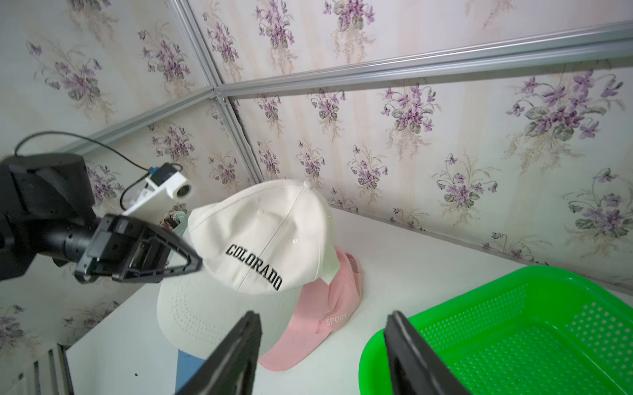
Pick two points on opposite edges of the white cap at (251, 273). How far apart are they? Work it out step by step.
True size ~ 17.9 cm
Endpoints: (189, 218), (293, 310)
Apparent size = sqrt((293 - 189)**2 + (310 - 218)**2) = 139 px
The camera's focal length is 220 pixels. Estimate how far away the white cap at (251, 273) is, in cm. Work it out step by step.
Depth = focal length * true size / apparent size = 220 * 17.9 / 139 = 28.3 cm
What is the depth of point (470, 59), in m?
0.34
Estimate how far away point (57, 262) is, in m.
0.29
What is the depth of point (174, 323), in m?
0.26
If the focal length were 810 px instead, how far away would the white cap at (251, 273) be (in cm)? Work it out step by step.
Depth = focal length * true size / apparent size = 810 * 17.9 / 139 = 104.3 cm
